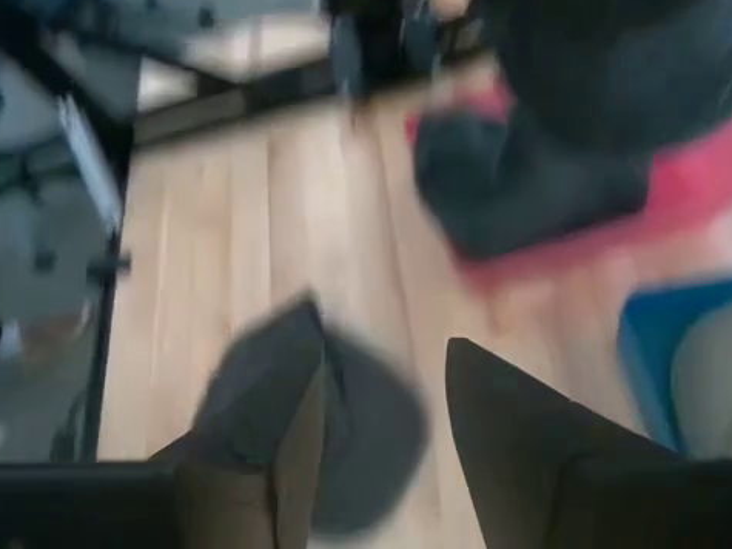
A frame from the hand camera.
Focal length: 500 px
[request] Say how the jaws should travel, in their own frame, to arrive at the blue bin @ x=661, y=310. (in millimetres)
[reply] 241 millimetres right; 107 millimetres down; 260 millimetres forward
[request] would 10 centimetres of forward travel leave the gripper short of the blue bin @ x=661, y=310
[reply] yep
